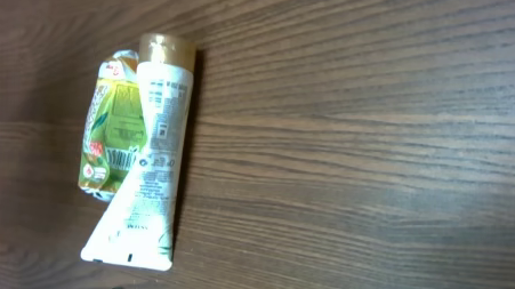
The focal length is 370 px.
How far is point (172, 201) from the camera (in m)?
0.338
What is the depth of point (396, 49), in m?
0.269
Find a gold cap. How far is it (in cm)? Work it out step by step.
Pixel: (169, 49)
Endpoints: (139, 46), (194, 56)
Size in pixels = √((194 - 139)² + (56 - 46)²) = 56 px
True size ≈ 4.6 cm
Depth = focal length × true size / size in pixels = 370 × 4.6 / 56 = 30.4 cm
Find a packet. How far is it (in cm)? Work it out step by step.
Pixel: (113, 141)
Endpoints: (102, 199), (132, 51)
Size in pixels = √((132 - 102)² + (199 - 51)²) = 151 px
True size ≈ 14.1 cm
Depth = focal length × true size / size in pixels = 370 × 14.1 / 151 = 34.5 cm
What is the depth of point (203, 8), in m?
0.348
